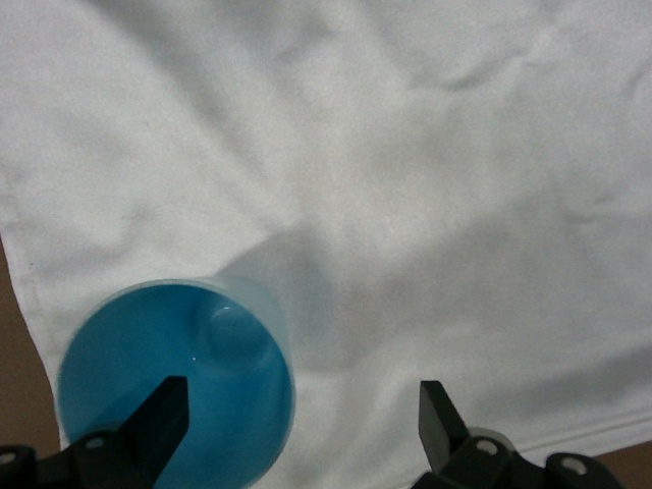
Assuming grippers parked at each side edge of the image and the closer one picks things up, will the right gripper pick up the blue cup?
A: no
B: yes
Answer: A
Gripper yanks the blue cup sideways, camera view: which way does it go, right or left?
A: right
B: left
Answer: A
